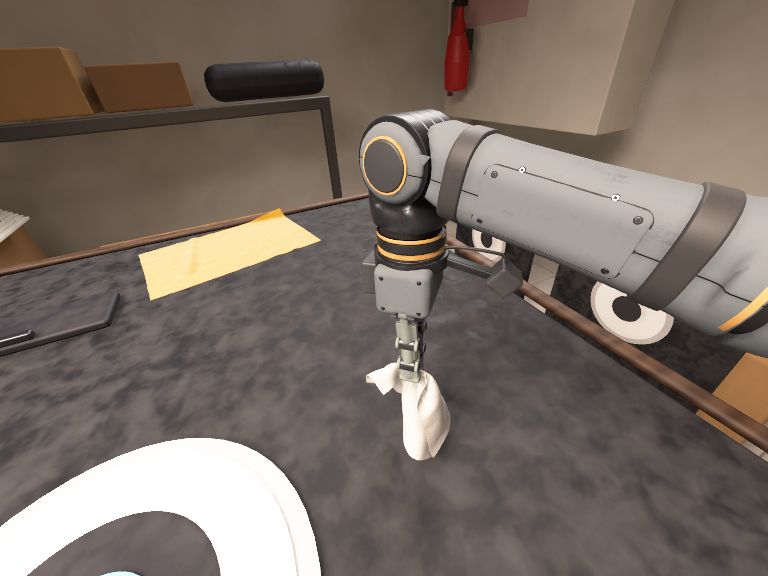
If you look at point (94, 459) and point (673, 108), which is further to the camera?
point (673, 108)

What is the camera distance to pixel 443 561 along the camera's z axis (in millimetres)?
355

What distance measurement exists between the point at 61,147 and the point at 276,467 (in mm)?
3048

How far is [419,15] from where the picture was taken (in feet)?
9.292

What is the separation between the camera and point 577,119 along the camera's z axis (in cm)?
189.6

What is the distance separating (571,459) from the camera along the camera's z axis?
1.433 ft

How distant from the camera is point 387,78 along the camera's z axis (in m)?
2.970

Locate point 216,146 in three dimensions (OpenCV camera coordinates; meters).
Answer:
(-1.389, -1.173, 2.644)

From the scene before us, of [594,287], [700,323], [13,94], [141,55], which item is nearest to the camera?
[700,323]

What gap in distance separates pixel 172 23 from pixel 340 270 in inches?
101.11

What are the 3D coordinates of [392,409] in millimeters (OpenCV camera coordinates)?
(14, 197, 517)

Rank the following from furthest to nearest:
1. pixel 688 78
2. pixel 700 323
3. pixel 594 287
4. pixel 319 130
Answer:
pixel 319 130 > pixel 688 78 > pixel 594 287 > pixel 700 323

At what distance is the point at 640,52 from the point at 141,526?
259.1 centimetres

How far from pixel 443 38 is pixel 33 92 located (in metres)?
3.049

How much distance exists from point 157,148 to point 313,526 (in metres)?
3.014

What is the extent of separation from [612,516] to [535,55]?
248.2cm

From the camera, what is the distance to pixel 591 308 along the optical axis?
1.314m

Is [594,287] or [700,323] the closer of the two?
[700,323]

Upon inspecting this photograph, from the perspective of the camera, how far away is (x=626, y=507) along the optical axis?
38.7 centimetres

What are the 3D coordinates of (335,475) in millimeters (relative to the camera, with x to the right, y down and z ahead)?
(-66, 257, 437)

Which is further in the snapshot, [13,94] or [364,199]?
[13,94]

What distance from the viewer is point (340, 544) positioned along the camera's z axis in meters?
0.373

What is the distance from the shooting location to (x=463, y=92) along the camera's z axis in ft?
8.722
